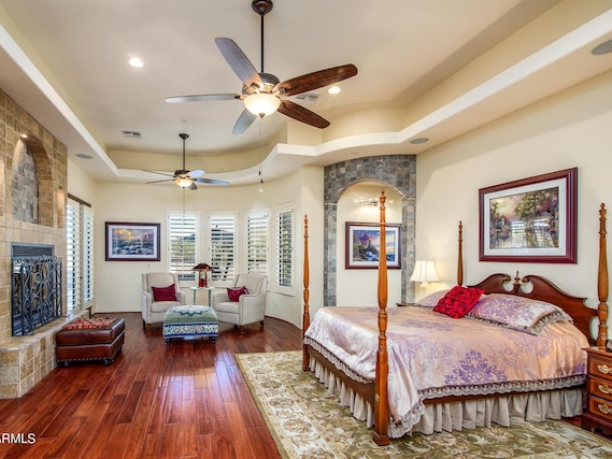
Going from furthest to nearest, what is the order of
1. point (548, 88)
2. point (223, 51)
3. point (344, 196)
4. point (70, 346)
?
point (344, 196) → point (70, 346) → point (548, 88) → point (223, 51)

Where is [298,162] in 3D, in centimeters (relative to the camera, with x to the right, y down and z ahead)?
(-13, -115, 680)

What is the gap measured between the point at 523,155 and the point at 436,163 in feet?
5.10

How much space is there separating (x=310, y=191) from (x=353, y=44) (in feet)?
10.4

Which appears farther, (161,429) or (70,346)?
(70,346)

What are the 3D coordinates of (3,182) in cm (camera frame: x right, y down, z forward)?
(-303, -47, 395)

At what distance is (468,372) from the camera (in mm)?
3124

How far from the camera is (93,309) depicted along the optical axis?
8.12 meters

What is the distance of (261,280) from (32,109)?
13.7 feet

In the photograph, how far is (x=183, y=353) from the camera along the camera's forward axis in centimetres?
541

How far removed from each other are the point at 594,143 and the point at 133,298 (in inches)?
332

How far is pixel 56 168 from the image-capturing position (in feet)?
18.0

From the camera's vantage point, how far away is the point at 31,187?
5.03 metres

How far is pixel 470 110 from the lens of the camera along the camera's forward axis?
4.30 meters

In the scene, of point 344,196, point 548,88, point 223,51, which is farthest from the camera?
point 344,196

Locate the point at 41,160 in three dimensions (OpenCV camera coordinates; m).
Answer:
(-3.49, -0.91, 5.19)

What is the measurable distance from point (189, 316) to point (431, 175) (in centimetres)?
416

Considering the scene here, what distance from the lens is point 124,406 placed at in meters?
3.58

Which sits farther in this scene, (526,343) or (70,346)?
(70,346)

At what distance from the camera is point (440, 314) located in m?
4.39

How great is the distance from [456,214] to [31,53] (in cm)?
534

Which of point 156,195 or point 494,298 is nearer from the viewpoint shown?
point 494,298

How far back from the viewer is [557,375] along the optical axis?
3.31 metres
